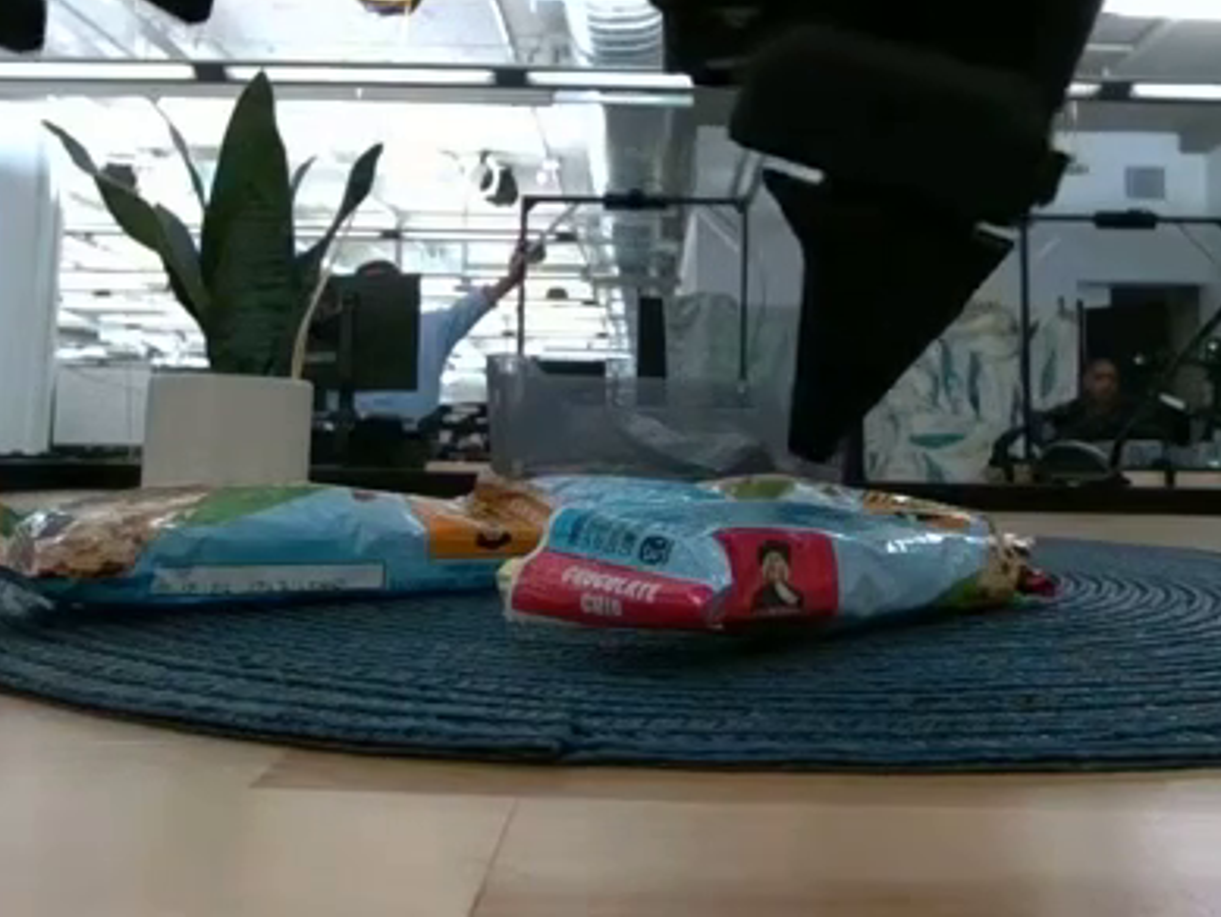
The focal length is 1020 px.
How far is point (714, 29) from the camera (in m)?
0.27
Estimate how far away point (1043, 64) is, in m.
0.25
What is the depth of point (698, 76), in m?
0.31
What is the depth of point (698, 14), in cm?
25.2
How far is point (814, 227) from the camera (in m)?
0.25
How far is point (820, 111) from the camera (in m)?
0.20
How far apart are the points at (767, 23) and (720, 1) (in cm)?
1.7
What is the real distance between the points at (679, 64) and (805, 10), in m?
0.04
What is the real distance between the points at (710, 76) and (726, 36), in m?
0.04
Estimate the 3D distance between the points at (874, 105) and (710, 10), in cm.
7.5
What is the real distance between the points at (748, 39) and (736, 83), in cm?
4.8
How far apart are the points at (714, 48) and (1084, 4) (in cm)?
9.1
